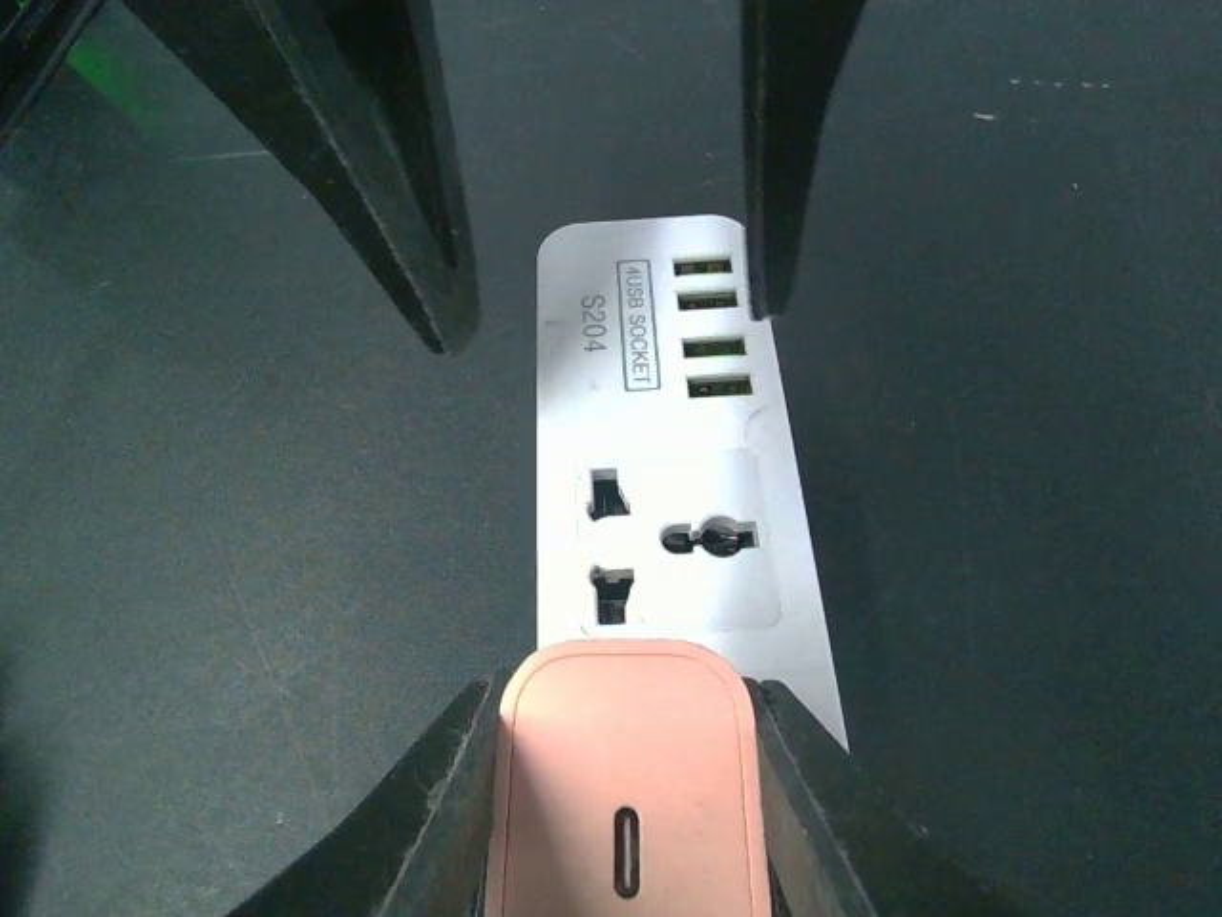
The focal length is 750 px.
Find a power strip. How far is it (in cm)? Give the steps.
Position in the image: (673, 516)
Endpoints: (538, 515), (796, 470)
Apparent size = sqrt((796 - 538)^2 + (515 - 470)^2) = 262 px
Actual size: about 4.9 cm
Distance from the camera = focal length * actual size / apparent size = 750 * 4.9 / 262 = 14.0 cm
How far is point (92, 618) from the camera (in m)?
0.166
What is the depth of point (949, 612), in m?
0.157
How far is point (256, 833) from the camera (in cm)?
14.4
